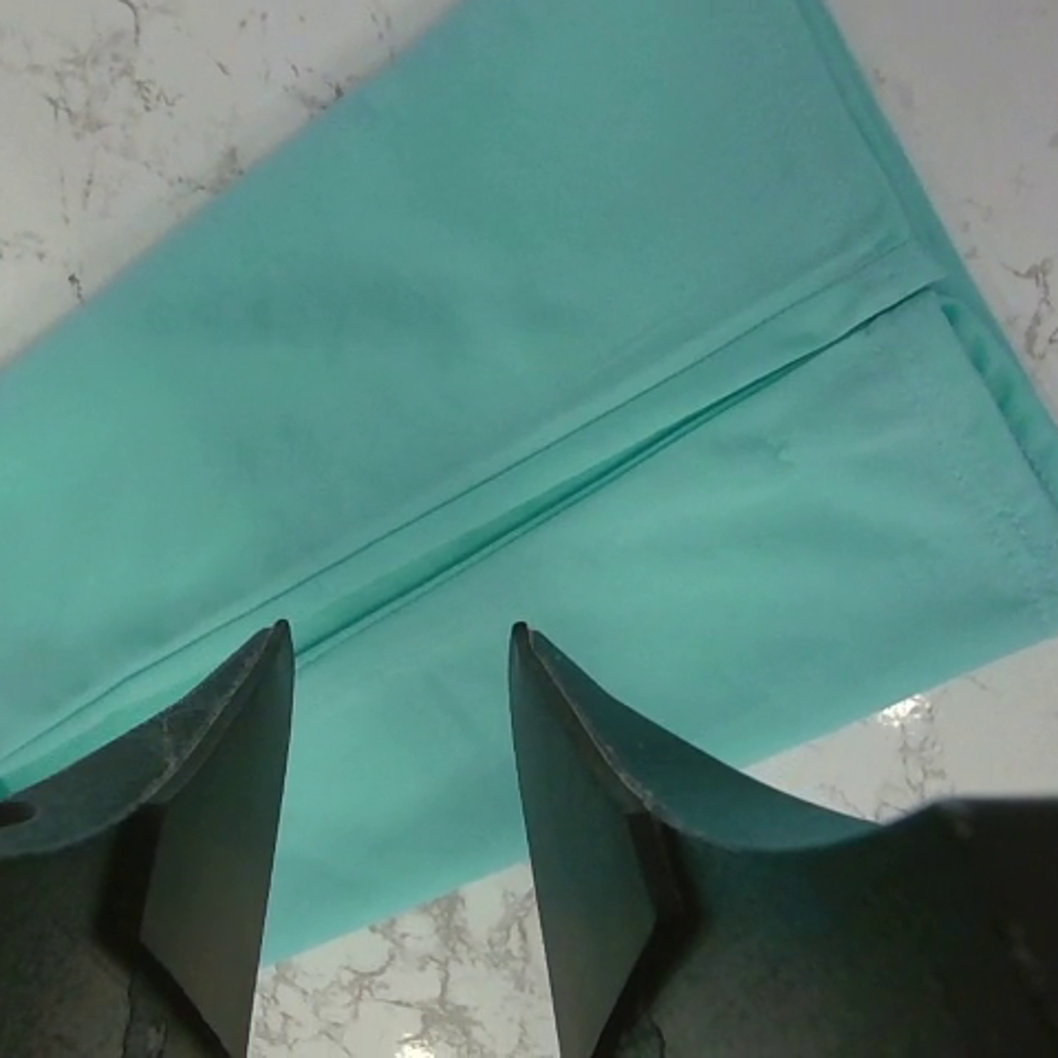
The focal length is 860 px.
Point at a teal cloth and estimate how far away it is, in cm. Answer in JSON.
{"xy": [596, 340], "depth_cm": 24.2}
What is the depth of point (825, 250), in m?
0.223
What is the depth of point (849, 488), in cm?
23.9
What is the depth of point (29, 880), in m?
0.048
